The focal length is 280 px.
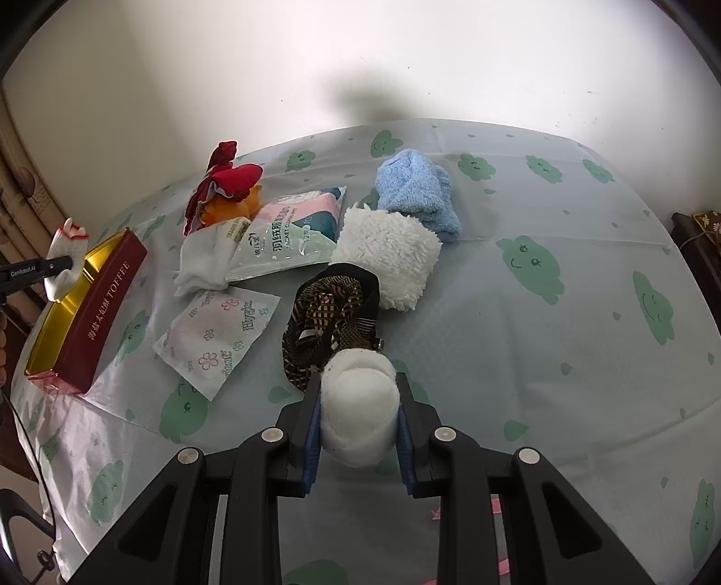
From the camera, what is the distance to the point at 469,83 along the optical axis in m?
0.313

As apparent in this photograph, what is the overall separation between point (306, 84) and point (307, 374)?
1.393 ft

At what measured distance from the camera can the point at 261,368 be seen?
0.169m

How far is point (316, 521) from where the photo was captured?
105 mm

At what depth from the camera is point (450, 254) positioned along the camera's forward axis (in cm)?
20.3

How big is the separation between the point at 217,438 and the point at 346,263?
133mm

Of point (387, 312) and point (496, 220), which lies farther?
point (496, 220)

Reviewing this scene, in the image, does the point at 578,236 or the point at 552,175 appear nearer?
the point at 578,236

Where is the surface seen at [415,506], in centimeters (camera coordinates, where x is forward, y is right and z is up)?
(10.3, 2.6, -10.0)

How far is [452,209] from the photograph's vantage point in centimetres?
21.8

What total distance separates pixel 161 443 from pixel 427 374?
185mm

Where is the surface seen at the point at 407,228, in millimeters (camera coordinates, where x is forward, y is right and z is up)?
(160, 27, 37)

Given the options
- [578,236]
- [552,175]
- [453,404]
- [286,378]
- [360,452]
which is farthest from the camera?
[552,175]

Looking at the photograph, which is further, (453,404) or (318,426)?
(453,404)

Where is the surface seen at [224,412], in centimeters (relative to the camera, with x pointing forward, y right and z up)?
(15.2, -8.5, -7.4)

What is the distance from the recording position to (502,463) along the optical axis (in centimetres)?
6.3

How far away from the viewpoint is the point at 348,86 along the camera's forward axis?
1.146ft

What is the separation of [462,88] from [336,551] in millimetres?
514

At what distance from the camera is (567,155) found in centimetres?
28.8

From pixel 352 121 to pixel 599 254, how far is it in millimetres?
389

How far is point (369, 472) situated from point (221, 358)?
0.115 meters

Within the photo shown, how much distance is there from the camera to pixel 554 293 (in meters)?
0.162

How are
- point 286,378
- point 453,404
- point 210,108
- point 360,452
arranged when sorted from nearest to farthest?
point 360,452 < point 453,404 < point 286,378 < point 210,108
